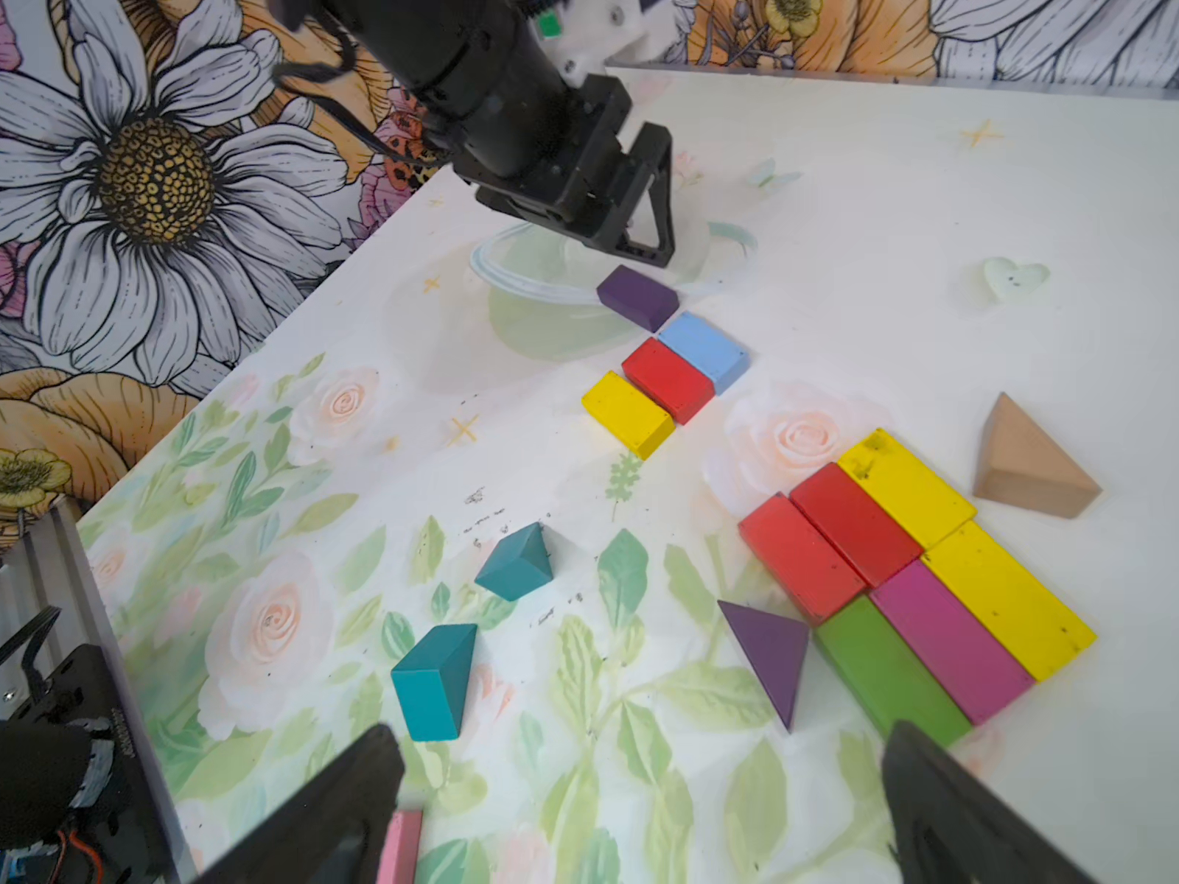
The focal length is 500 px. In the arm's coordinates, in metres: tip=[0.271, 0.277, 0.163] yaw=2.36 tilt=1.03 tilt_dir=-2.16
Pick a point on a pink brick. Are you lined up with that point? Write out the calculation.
Pink brick: at (973, 667)
Going straight down, the gripper lands at: (743, 765)
Error right in the picture ≈ 0.099 m
Error up in the picture ≈ 0.032 m
Picture right, in the arm's axes = (cos(yaw), sin(yaw)) = (cos(2.36), sin(2.36)) = (-0.710, 0.704)
Picture up, in the arm's axes = (-sin(yaw), cos(yaw)) = (-0.704, -0.710)
Move = error right × picture right + error up × picture up = 0.099 × (-0.710, 0.704) + 0.032 × (-0.704, -0.710) = (-0.093, 0.047) m
Target = tip + move = (0.271, 0.277) + (-0.093, 0.047) = (0.178, 0.324) m
Distance to move = √((-0.093)² + 0.047²) = 0.104 m
Lined up (within 0.02 m)? 0.104 ≥ 0.02, so no
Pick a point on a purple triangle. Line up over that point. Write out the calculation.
Purple triangle: at (772, 636)
Going straight down, the gripper lands at: (743, 765)
Error right in the picture ≈ 0.021 m
Error up in the picture ≈ 0.044 m
Picture right, in the arm's axes = (cos(yaw), sin(yaw)) = (cos(2.36), sin(2.36)) = (-0.710, 0.704)
Picture up, in the arm's axes = (-sin(yaw), cos(yaw)) = (-0.704, -0.710)
Move = error right × picture right + error up × picture up = 0.021 × (-0.710, 0.704) + 0.044 × (-0.704, -0.710) = (-0.046, -0.016) m
Target = tip + move = (0.271, 0.277) + (-0.046, -0.016) = (0.225, 0.261) m
Distance to move = √((-0.046)² + (-0.016)²) = 0.049 m
Lined up already (within 0.02 m)? 0.049 ≥ 0.02, so no
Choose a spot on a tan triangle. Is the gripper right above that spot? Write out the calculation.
Tan triangle: at (1028, 474)
Going straight down, the gripper lands at: (743, 765)
Error right in the picture ≈ 0.138 m
Error up in the picture ≈ 0.104 m
Picture right, in the arm's axes = (cos(yaw), sin(yaw)) = (cos(2.36), sin(2.36)) = (-0.710, 0.704)
Picture up, in the arm's axes = (-sin(yaw), cos(yaw)) = (-0.704, -0.710)
Move = error right × picture right + error up × picture up = 0.138 × (-0.710, 0.704) + 0.104 × (-0.704, -0.710) = (-0.171, 0.023) m
Target = tip + move = (0.271, 0.277) + (-0.171, 0.023) = (0.100, 0.300) m
Distance to move = √((-0.171)² + 0.023²) = 0.173 m
Lined up (within 0.02 m)? 0.173 ≥ 0.02, so no
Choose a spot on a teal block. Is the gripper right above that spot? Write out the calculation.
Teal block: at (433, 670)
Going straight down, the gripper lands at: (743, 765)
Error right in the picture ≈ -0.153 m
Error up in the picture ≈ 0.037 m
Picture right, in the arm's axes = (cos(yaw), sin(yaw)) = (cos(2.36), sin(2.36)) = (-0.710, 0.704)
Picture up, in the arm's axes = (-sin(yaw), cos(yaw)) = (-0.704, -0.710)
Move = error right × picture right + error up × picture up = -0.153 × (-0.710, 0.704) + 0.037 × (-0.704, -0.710) = (0.083, -0.134) m
Target = tip + move = (0.271, 0.277) + (0.083, -0.134) = (0.354, 0.143) m
Distance to move = √(0.083² + (-0.134)²) = 0.158 m
Lined up (within 0.02 m)? 0.158 ≥ 0.02, so no
